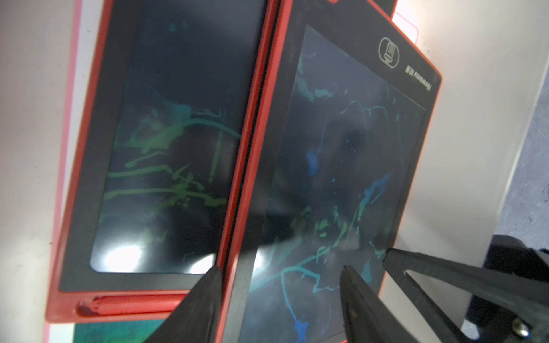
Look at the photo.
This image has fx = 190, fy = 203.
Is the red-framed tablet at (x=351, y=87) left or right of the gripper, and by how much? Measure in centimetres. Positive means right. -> 5
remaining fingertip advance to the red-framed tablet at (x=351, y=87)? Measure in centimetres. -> 6
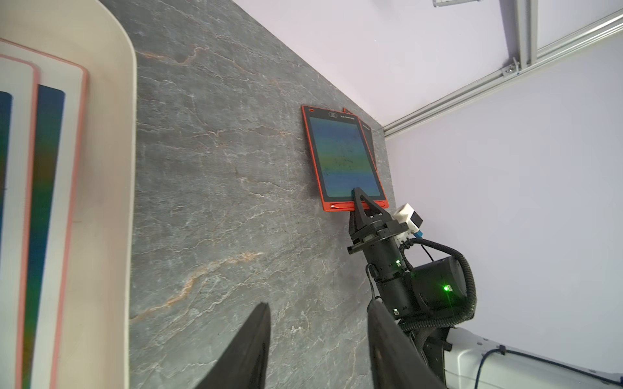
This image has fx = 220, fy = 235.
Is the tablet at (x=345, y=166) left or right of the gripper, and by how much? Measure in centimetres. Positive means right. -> 6
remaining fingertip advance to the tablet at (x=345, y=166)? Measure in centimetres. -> 35
